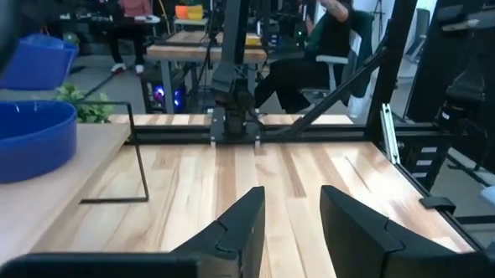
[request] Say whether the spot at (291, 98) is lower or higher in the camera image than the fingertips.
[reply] In the camera image, the spot at (291, 98) appears higher than the fingertips.
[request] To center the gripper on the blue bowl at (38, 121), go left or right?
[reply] Hmm, left.
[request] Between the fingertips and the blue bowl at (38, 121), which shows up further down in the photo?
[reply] The fingertips are further down in the photo.
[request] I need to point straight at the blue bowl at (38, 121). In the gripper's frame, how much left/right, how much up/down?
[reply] Go 29.8 centimeters left and 2.2 centimeters down.
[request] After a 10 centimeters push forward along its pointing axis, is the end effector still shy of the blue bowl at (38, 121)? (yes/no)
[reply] yes
